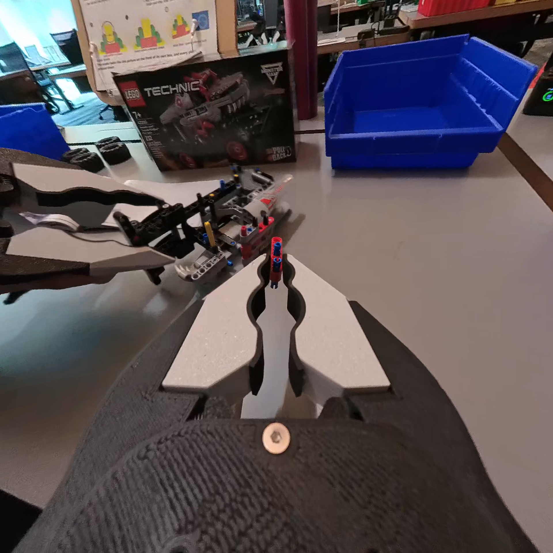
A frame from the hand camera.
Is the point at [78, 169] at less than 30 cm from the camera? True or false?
true
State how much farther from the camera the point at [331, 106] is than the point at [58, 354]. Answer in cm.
12.3
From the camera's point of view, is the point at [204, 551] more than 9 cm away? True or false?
false
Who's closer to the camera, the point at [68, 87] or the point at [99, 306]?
point at [99, 306]
